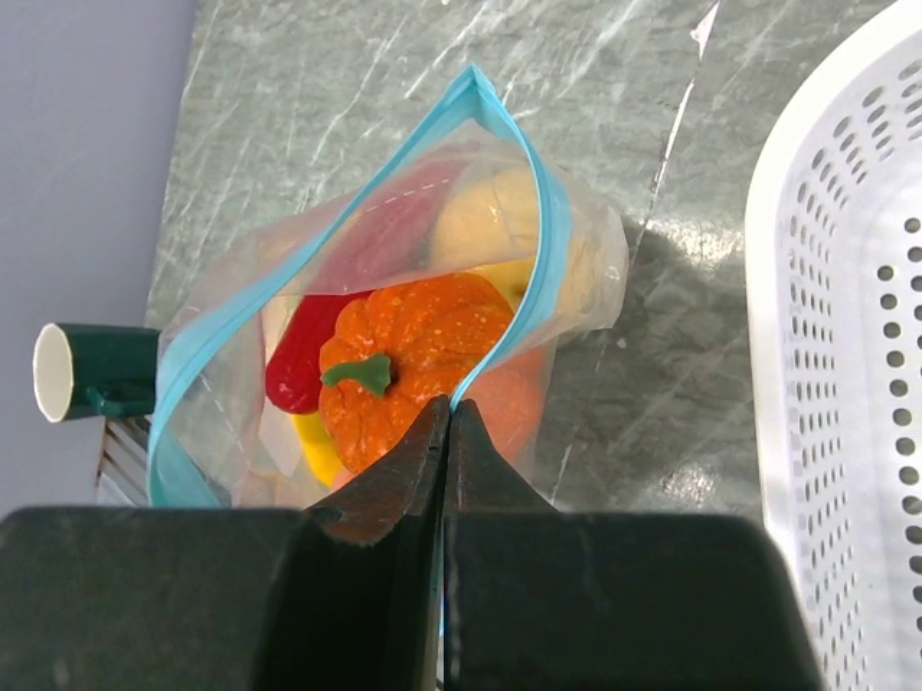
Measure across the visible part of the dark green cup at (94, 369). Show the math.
True size ~ 7.8 cm
Edge pixels: (92, 416), (97, 325)
Size in pixels = sqrt((97 - 92)**2 + (416 - 325)**2) = 91 px
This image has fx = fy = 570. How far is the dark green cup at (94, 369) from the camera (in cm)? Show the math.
Depth = focal length * true size / size in pixels = 570 * 7.8 / 91 = 48.9 cm
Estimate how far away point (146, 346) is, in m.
0.508
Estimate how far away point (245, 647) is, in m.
0.030
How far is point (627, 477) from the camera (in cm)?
30.1
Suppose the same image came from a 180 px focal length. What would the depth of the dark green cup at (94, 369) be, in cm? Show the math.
Depth = focal length * true size / size in pixels = 180 * 7.8 / 91 = 15.4 cm
